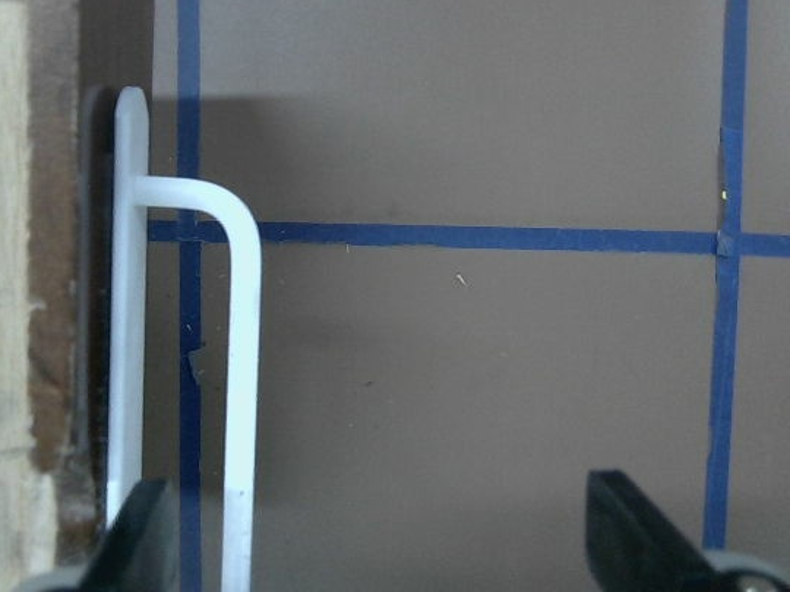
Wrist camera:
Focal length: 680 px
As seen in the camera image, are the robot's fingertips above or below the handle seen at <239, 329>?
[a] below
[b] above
[a]

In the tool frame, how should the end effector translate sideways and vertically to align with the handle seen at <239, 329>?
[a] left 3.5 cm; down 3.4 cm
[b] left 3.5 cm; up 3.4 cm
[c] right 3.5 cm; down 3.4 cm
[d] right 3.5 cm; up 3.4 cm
[b]

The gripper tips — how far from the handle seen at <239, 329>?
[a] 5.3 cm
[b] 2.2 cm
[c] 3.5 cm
[a]

